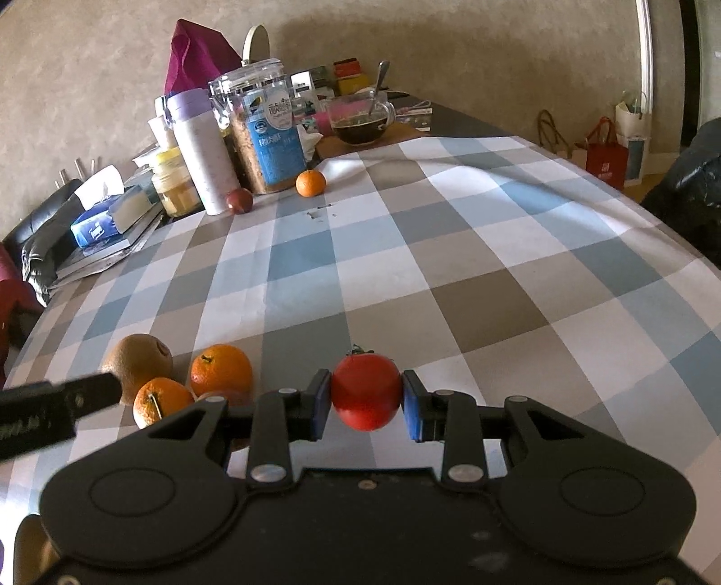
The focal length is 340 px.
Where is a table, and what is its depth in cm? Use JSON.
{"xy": [451, 269], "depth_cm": 25.8}
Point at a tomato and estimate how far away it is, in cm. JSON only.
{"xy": [366, 391], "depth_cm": 12.7}
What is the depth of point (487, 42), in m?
1.241
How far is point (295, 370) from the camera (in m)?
0.211
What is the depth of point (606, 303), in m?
0.198
